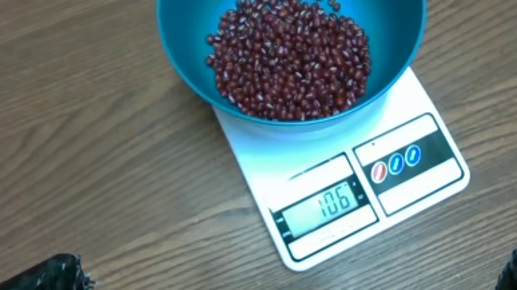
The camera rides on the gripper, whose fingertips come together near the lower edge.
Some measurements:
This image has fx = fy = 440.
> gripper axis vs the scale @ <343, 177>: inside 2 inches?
no
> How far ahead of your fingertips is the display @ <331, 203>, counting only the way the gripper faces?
18.7 centimeters
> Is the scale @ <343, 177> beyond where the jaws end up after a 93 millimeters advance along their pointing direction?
yes
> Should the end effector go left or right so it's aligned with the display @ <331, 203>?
right
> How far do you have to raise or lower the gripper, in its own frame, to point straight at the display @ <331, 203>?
down by 11.6 centimeters
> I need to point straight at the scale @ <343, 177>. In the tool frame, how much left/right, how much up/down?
right by 3.5 centimeters, then down by 10.1 centimeters
